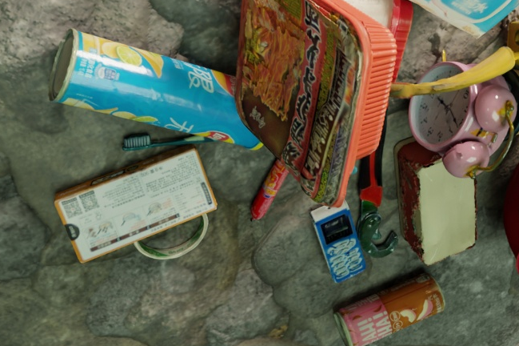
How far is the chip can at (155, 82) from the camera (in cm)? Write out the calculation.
Opposite edges: (49, 91), (262, 144)
Physical span across the view ≈ 21.4 cm
Span in the image = √((262 − 49)² + (144 − 91)²) = 219 px
Focal length ≈ 730 px
Depth = focal length × physical span / span in the image = 730 × 21.4 / 219 = 71.3 cm
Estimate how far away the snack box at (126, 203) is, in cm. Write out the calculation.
Opposite edges: (68, 236), (210, 184)
Physical span across the view ≈ 16.0 cm
Span in the image = √((210 − 68)² + (236 − 184)²) = 151 px
Depth = focal length × physical span / span in the image = 730 × 16.0 / 151 = 77.4 cm
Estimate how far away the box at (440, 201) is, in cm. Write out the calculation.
Opposite edges: (413, 139), (423, 262)
Physical span across the view ≈ 15.6 cm
Span in the image = √((423 − 413)² + (262 − 139)²) = 123 px
Depth = focal length × physical span / span in the image = 730 × 15.6 / 123 = 92.6 cm
